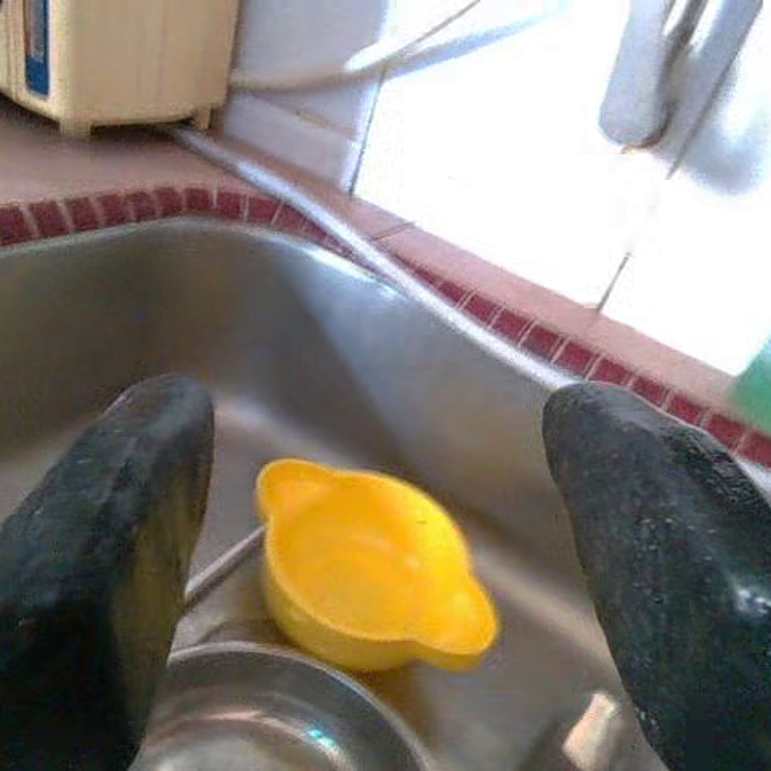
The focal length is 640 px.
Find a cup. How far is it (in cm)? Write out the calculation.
Position in the image: (376, 562)
Edges: (372, 472), (383, 670)
Apparent size = sqrt((383 - 372)**2 + (670 - 472)**2) = 198 px
Real size ~ 11.1 cm
Depth = focal length * real size / apparent size = 640 * 11.1 / 198 = 35.9 cm
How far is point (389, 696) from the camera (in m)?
0.315
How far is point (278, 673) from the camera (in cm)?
29.4
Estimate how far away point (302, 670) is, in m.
0.296
